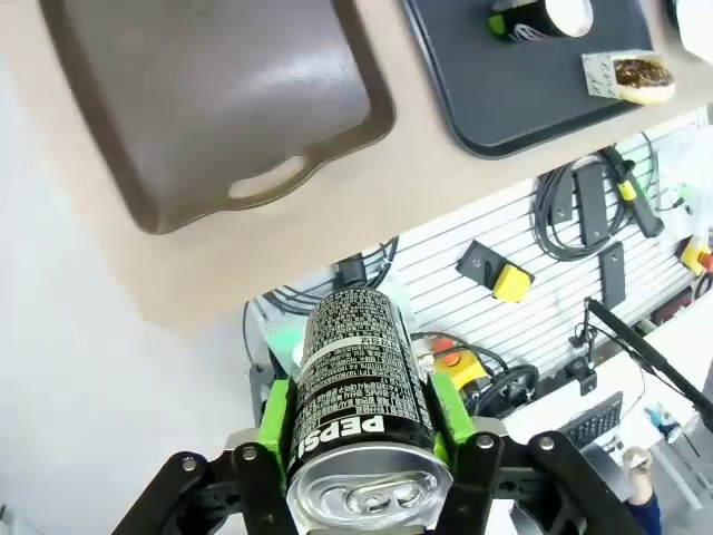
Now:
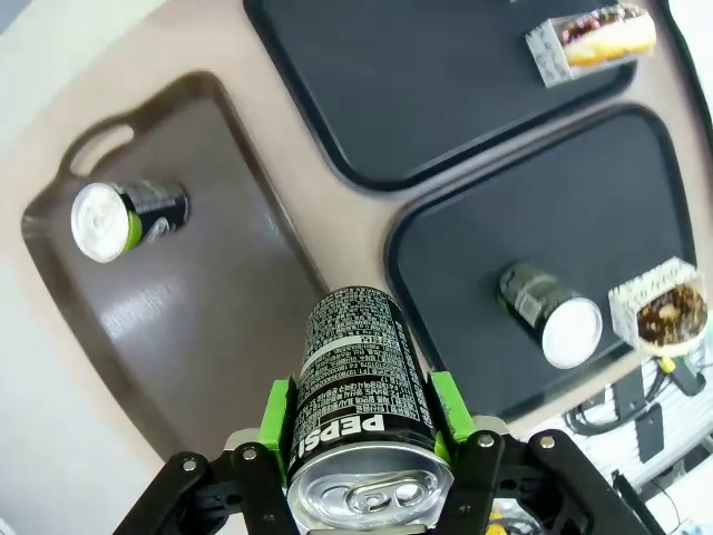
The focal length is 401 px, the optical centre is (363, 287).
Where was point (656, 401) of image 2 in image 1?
[618, 239]
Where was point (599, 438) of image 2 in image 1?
[568, 267]
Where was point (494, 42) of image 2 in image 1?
out of view
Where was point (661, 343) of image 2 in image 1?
[637, 85]
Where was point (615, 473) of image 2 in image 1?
[588, 299]
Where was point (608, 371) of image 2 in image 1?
[588, 135]
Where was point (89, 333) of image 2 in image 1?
[70, 49]
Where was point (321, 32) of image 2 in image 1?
out of view
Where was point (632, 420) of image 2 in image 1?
[596, 255]
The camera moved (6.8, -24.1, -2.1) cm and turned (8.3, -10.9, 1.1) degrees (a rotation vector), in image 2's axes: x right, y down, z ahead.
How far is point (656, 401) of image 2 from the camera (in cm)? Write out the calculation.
In image 1: (618, 239)
Lens distortion: too large to triangulate
Depth ~ 62.6 cm
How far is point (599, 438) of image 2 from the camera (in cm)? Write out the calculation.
In image 1: (568, 267)
Lens distortion: too large to triangulate
Depth ~ 64.8 cm
